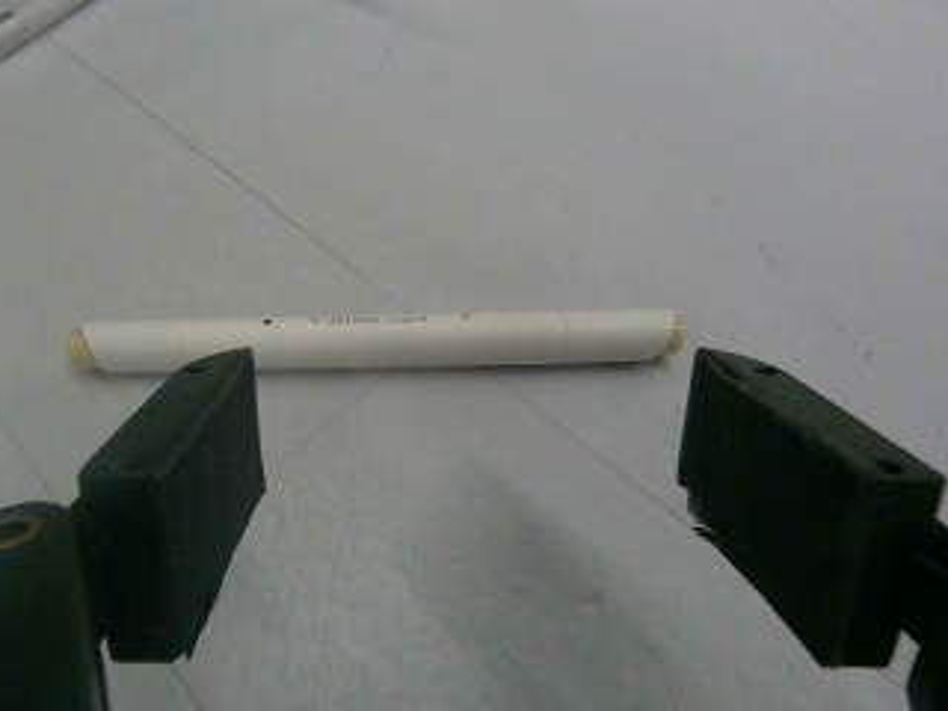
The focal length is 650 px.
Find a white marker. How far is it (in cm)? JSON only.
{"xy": [380, 342], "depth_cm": 15.4}
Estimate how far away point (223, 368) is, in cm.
9.1
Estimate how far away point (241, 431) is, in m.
0.091
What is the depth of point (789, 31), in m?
0.253
